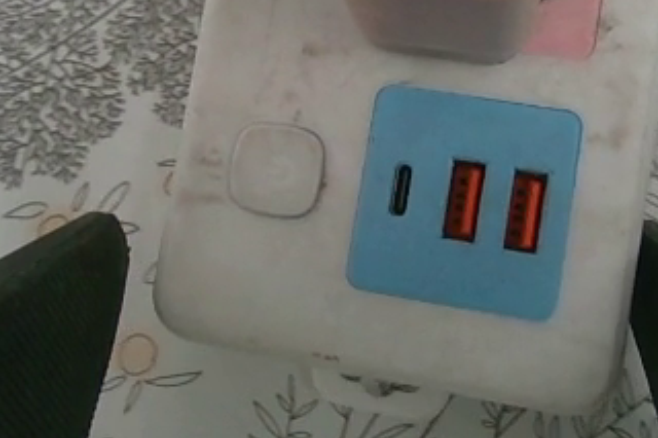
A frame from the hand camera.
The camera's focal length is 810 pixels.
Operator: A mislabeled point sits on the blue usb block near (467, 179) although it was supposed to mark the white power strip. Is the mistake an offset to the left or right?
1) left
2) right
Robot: 2) right
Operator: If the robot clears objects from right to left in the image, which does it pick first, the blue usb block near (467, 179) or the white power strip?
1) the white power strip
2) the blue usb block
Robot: 2) the blue usb block
